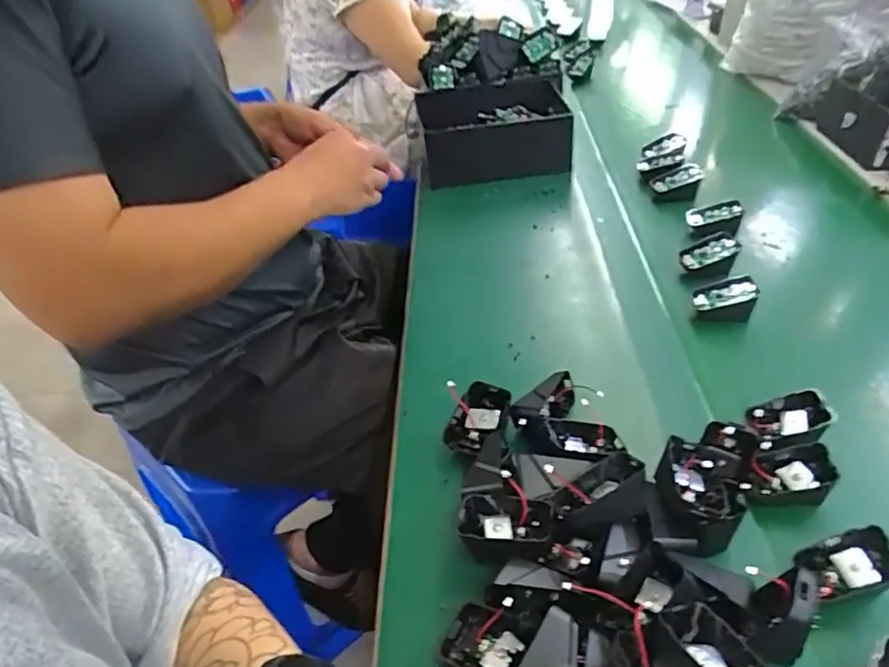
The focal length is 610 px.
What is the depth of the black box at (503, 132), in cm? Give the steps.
Edge pixels: (423, 143), (573, 121)
Physical size ≈ 24.6 cm
Size in the image = √((573 − 423)² + (143 − 121)²) = 152 px
Depth = focal length × physical size / size in the image = 610 × 24.6 / 152 = 98.7 cm
